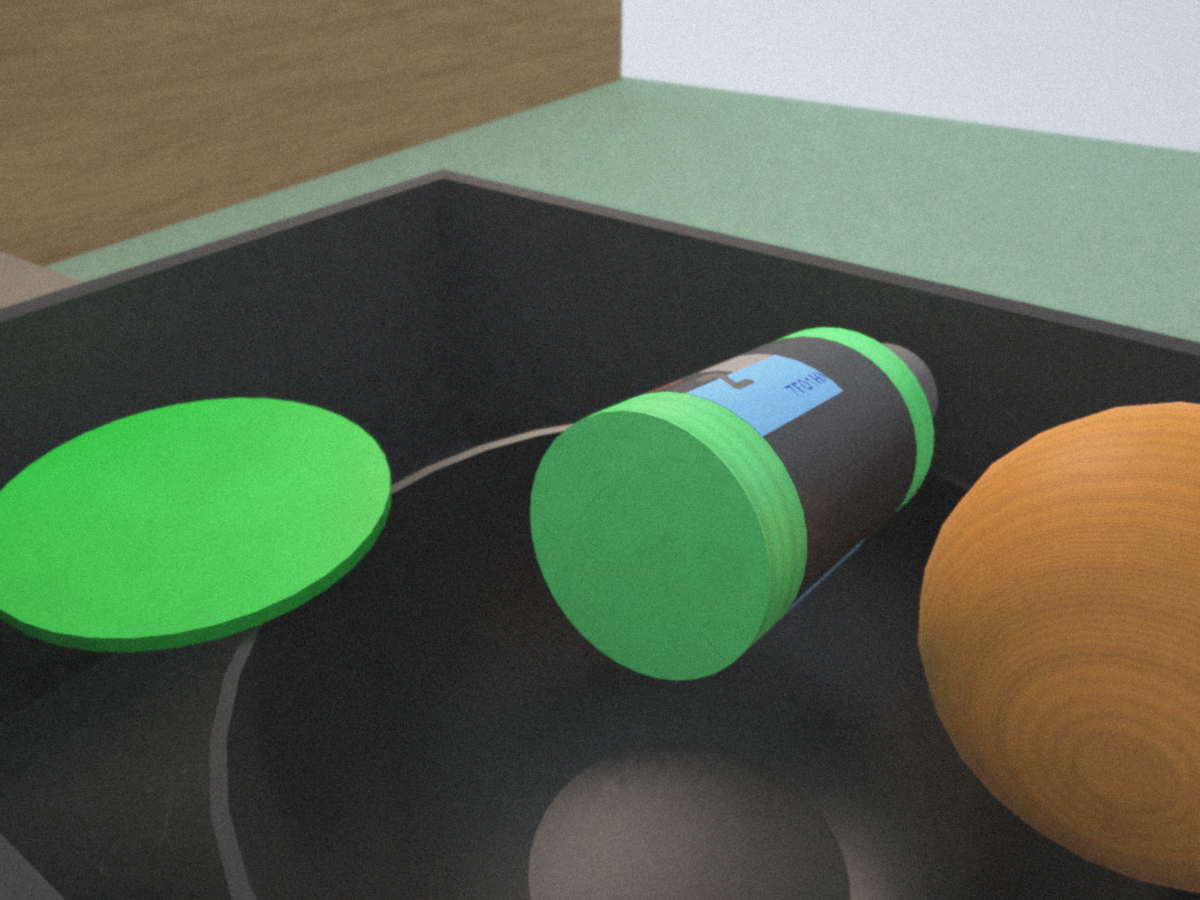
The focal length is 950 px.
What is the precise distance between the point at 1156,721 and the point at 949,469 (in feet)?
0.556

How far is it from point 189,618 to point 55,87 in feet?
9.602

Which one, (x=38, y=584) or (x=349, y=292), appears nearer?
(x=38, y=584)

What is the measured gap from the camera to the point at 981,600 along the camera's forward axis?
0.145 metres

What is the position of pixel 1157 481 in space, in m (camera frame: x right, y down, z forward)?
(0.078, 0.004, 0.133)

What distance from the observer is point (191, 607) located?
0.205 meters

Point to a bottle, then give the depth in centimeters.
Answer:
(728, 495), 15.8 centimeters

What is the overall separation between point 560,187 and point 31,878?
338.8 centimetres

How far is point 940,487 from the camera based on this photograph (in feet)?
0.850

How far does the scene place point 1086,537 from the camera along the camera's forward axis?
134 millimetres

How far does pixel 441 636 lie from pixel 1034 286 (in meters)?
2.682

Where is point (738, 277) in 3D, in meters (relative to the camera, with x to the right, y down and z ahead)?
(0.044, -0.055, 0.305)

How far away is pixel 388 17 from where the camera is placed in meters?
3.512

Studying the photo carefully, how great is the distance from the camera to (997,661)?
141 mm

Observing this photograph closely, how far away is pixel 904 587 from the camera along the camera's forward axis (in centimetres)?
27.1

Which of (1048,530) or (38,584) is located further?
(38,584)

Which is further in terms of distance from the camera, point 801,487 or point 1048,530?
point 801,487

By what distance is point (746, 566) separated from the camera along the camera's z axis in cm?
16.0
